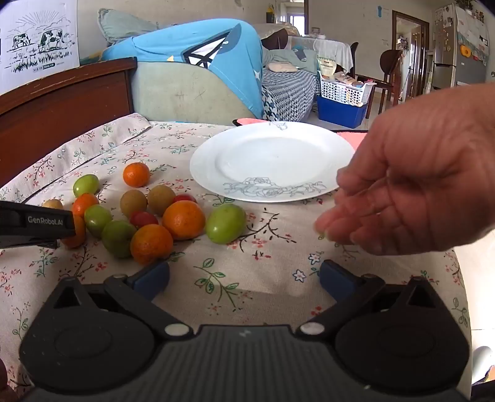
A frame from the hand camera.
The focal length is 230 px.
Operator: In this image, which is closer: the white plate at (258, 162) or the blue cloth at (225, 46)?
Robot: the white plate
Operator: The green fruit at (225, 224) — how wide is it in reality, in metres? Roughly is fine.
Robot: 0.03 metres
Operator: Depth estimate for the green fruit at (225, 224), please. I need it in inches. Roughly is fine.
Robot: 6 inches
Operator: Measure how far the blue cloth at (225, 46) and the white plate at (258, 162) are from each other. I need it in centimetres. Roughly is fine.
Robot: 27 centimetres
